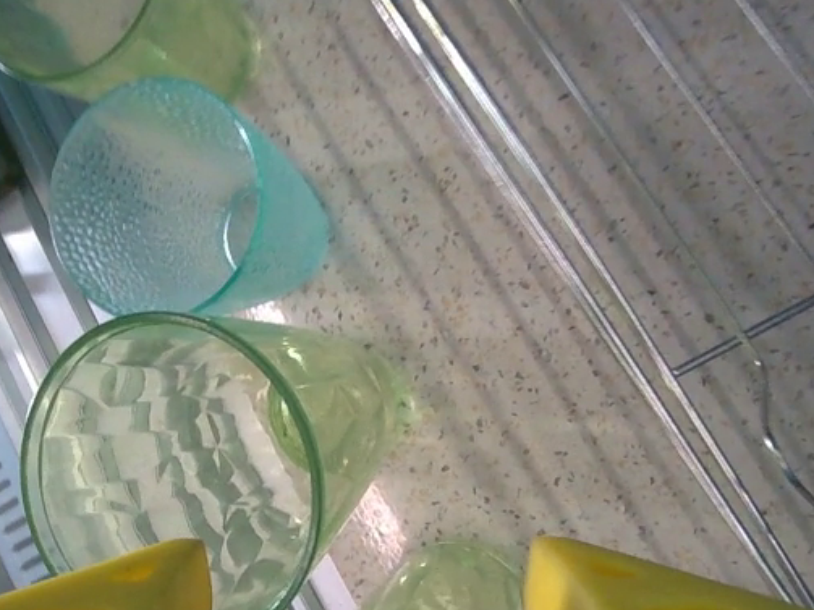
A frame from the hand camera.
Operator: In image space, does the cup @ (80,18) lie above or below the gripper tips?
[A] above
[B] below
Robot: [A]
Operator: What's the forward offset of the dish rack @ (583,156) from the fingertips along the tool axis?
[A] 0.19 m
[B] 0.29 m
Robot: [A]
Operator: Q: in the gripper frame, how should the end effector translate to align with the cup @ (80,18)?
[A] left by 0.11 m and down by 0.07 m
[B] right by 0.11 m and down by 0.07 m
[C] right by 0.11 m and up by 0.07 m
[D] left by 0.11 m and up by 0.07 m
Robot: [D]
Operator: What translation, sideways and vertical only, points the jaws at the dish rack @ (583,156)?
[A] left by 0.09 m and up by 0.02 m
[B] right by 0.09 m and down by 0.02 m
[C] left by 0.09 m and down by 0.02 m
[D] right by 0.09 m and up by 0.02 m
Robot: [D]
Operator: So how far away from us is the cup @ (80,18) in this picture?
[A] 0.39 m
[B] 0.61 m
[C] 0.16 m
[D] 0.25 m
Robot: [D]
